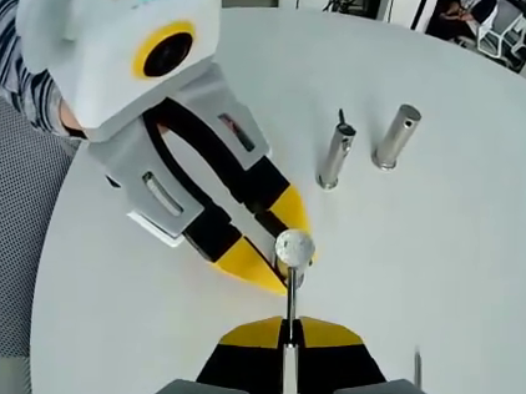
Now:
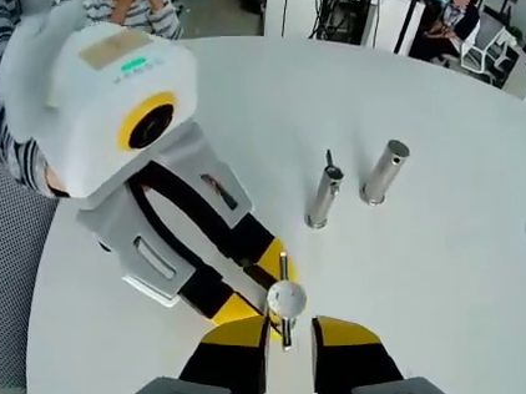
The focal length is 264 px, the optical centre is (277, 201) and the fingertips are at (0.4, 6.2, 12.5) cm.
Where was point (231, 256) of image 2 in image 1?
[243, 201]
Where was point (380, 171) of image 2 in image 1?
[392, 137]
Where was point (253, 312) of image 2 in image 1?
[260, 259]
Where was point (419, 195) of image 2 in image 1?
[431, 164]
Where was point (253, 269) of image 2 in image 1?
[265, 217]
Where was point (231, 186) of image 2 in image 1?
[249, 128]
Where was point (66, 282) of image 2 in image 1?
[76, 233]
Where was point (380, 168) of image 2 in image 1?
[392, 133]
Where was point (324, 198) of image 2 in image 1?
[336, 157]
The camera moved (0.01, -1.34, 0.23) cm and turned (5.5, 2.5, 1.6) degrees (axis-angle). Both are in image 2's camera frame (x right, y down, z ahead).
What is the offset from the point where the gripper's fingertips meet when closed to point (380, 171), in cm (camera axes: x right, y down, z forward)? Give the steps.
Match in image 1: (392, 137)
Lens distortion: too large to triangulate
Depth ≈ 20.6 cm
Right of the camera ≈ 8.6 cm
Down from the camera ≈ -2.5 cm
Offset = (right, down, depth) - fingertips = (8.6, -2.5, 20.6) - (0.4, 6.2, 12.5) = (8.2, -8.7, 8.1) cm
If I closed now, would that point be between the fingertips? no
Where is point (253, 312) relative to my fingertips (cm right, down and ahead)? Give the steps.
Match in image 1: (260, 259)
Lens distortion: too large to triangulate
Depth ≈ 13.1 cm
Right of the camera ≈ -1.2 cm
Down from the camera ≈ 5.9 cm
Offset = (right, down, depth) - fingertips = (-1.2, 5.9, 13.1) - (0.4, 6.2, 12.5) = (-1.6, -0.3, 0.6) cm
If I closed now, would that point be between the fingertips? maybe
